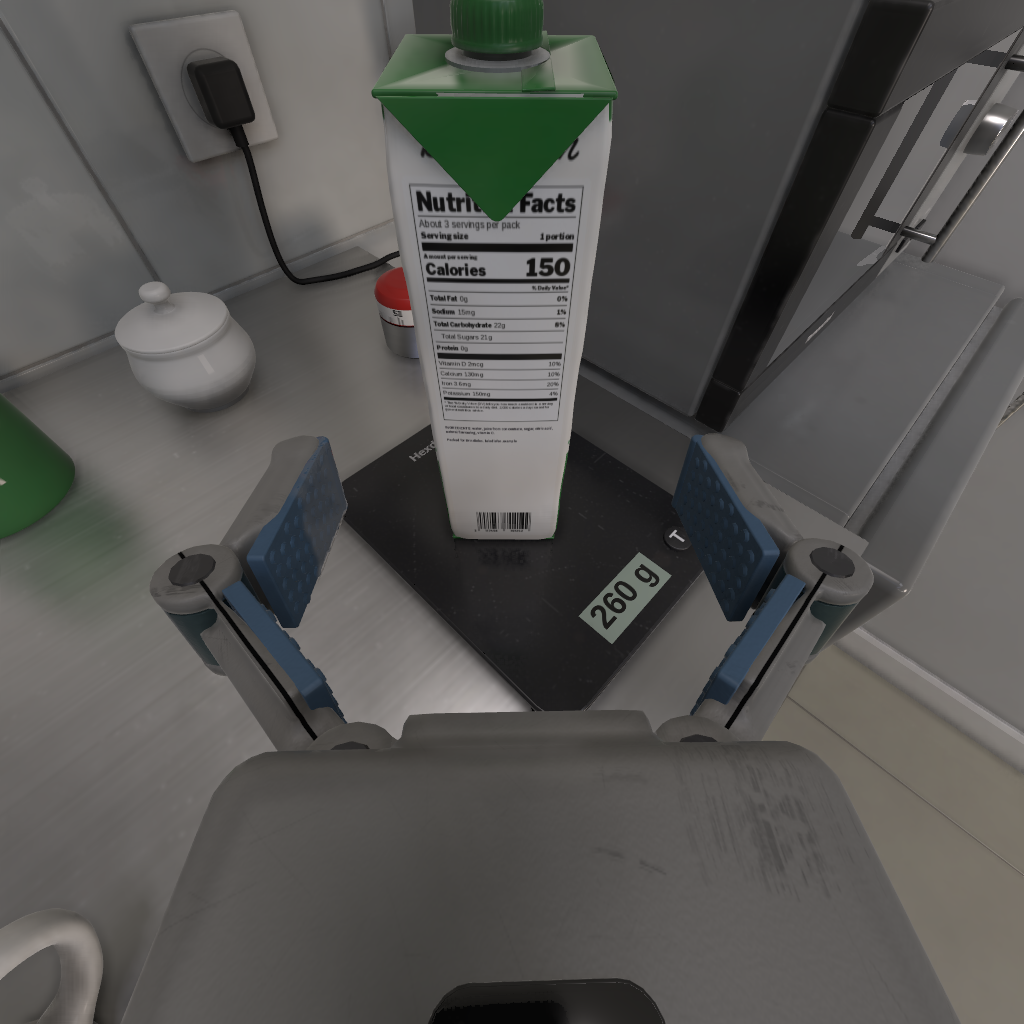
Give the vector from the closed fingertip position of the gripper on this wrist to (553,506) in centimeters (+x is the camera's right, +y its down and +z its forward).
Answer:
(2.4, 0.9, 14.1)

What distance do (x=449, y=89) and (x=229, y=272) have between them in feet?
1.555

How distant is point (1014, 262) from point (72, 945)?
103.6 centimetres

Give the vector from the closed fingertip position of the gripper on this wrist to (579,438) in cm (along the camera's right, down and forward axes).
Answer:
(5.1, -4.3, 22.5)

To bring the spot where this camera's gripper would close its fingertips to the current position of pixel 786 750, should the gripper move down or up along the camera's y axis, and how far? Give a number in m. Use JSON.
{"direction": "down", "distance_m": 0.039}

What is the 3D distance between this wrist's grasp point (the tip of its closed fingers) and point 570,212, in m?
0.086

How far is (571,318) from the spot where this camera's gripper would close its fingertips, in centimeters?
7.8

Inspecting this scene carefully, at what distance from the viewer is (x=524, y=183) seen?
0.469 feet

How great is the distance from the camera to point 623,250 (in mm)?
398

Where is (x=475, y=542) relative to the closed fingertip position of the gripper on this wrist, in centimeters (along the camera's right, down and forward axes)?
(-2.3, 3.1, 17.0)

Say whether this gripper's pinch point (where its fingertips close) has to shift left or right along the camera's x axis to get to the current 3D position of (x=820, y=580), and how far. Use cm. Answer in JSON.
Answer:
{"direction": "right", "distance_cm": 5.8}

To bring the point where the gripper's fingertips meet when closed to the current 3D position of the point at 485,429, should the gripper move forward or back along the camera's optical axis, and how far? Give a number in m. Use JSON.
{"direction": "forward", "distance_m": 0.090}

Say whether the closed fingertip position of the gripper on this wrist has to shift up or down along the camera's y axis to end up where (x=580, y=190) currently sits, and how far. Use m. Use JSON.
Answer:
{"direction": "up", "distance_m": 0.086}

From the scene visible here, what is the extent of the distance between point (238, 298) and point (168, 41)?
0.195 meters

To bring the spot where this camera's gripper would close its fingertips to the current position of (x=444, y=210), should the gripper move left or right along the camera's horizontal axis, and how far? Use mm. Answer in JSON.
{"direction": "left", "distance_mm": 21}

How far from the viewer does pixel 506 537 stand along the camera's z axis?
0.998 feet

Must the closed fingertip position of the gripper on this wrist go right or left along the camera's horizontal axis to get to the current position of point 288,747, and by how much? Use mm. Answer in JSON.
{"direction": "left", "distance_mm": 34}

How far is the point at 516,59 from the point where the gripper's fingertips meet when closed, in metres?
0.120

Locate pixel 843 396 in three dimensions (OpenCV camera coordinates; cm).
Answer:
(34.0, -11.9, 49.1)

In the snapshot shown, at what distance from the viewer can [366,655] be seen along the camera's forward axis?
11.07 inches
